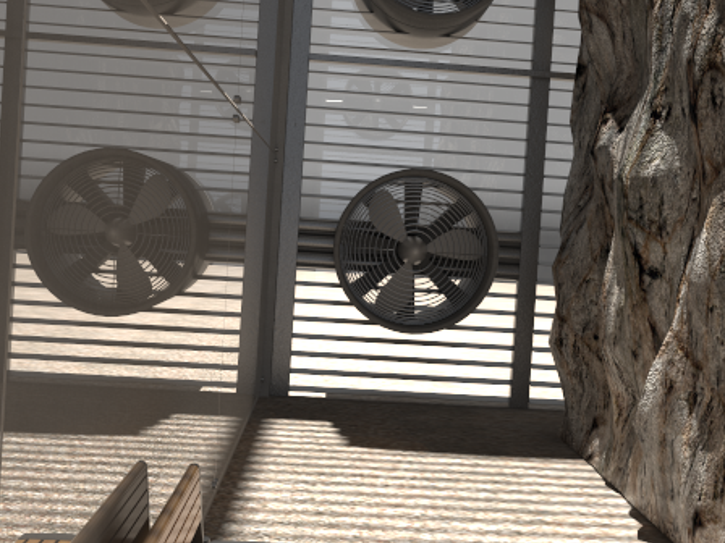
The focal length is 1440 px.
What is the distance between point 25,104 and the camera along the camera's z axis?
301cm

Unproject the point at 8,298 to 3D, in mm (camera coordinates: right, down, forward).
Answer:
(-716, 54, 2983)

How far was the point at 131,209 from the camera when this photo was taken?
4.65 metres

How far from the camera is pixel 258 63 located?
1091 cm

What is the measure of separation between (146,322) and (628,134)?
6.20 meters

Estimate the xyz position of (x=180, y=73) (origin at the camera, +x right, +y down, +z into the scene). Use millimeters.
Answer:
(-719, -788, 5781)

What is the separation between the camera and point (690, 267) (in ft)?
28.2

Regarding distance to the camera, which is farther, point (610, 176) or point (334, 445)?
point (334, 445)

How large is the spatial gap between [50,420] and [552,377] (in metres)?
12.3

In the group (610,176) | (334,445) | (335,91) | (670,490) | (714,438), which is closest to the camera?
(714,438)

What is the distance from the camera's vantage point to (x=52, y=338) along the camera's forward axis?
3459 millimetres

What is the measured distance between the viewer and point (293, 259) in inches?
599

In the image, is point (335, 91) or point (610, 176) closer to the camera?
point (610, 176)

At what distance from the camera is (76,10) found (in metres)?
3.51

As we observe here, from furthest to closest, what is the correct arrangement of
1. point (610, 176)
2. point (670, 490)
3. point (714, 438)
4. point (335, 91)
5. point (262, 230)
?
point (335, 91) > point (262, 230) > point (610, 176) > point (670, 490) > point (714, 438)

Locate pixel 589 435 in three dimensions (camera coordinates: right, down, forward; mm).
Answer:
(1940, 1402, 12133)

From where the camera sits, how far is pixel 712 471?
7978mm

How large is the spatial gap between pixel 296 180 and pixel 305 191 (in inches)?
7.7

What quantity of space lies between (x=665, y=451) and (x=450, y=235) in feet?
18.8

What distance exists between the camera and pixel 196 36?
6.32 meters

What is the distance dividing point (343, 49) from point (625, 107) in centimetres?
460

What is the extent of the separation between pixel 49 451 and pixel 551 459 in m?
8.80

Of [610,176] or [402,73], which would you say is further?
[402,73]
